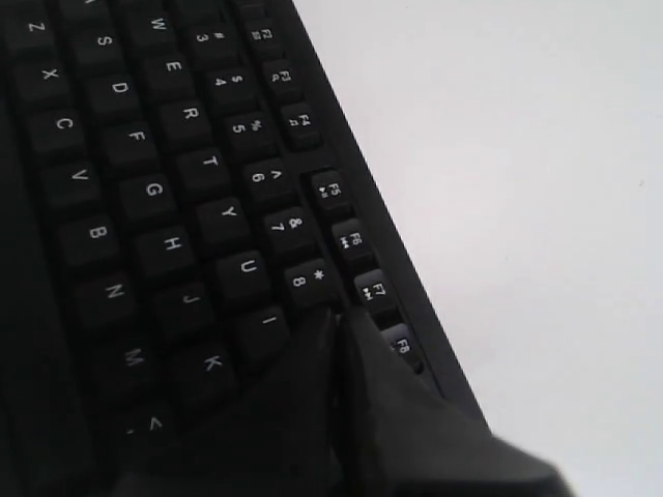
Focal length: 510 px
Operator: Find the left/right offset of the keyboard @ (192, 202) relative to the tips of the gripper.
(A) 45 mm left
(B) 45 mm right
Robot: (A)
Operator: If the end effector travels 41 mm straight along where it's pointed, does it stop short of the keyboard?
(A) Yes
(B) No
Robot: (A)
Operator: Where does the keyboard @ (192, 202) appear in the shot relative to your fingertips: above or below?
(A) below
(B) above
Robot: (B)
